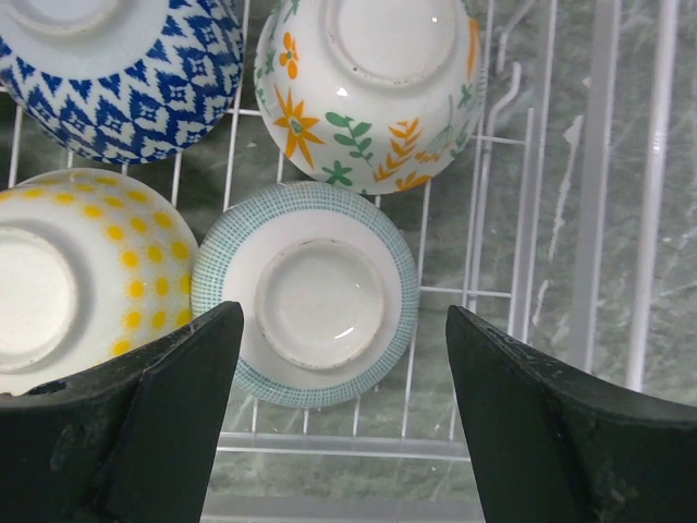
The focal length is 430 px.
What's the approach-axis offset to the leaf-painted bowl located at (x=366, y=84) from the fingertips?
Approx. 84 millimetres
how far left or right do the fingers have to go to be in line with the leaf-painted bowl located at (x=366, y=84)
5 millimetres to the right
